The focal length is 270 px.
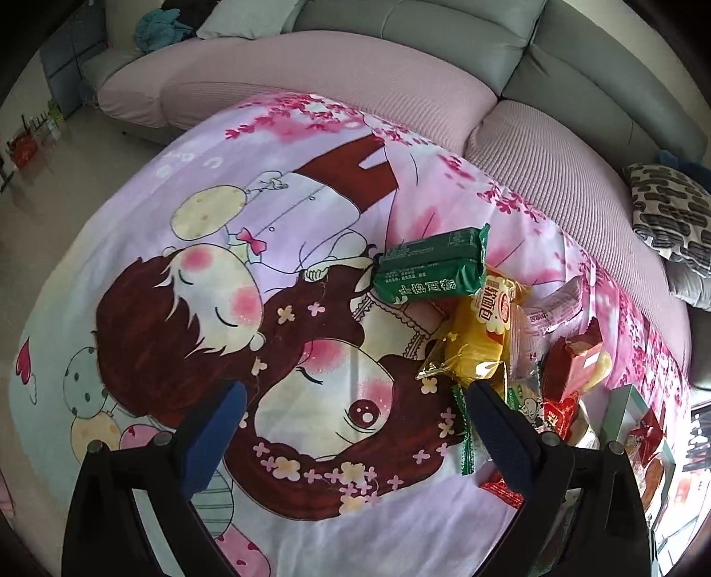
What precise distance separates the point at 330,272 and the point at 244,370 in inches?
3.55

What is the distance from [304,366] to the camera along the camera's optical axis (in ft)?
0.559

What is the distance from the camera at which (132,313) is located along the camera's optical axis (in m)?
0.156

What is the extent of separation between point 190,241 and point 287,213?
8.1 centimetres

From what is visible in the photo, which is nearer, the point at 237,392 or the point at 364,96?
the point at 237,392

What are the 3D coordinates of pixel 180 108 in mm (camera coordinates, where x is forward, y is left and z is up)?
(437, 432, 488)

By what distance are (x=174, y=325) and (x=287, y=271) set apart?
9.2 cm

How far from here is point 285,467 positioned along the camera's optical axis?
0.143m

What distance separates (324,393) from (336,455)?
4.1 cm

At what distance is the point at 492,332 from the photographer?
0.480 ft

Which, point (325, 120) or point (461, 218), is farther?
point (325, 120)

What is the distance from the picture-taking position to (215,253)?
0.182 m

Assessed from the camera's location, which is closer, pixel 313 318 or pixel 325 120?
pixel 313 318

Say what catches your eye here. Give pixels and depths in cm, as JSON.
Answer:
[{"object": "green biscuit pack", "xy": [428, 266], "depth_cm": 16.2}, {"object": "yellow cake packet", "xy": [477, 350], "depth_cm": 14.7}, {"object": "cartoon-print cloth", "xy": [275, 310], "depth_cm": 18.0}]

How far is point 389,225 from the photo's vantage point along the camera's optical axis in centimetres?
21.2

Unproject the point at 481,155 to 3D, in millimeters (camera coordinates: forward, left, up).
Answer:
(337, -193, 229)

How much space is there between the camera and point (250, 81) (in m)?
0.360

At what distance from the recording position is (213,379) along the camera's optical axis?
15.7 centimetres
